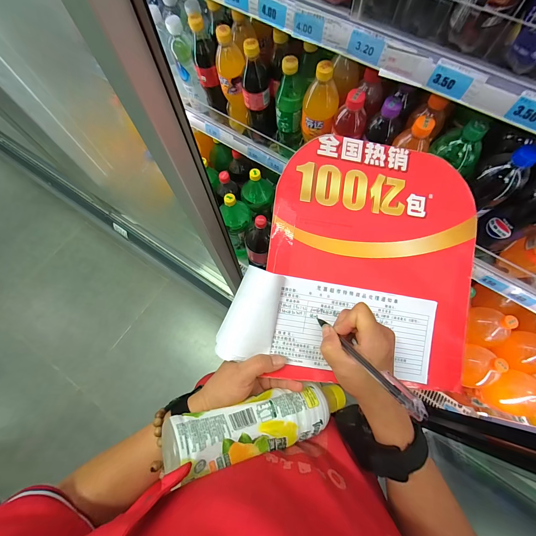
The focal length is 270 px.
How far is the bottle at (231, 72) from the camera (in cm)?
64.6
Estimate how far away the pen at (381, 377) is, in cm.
26.4
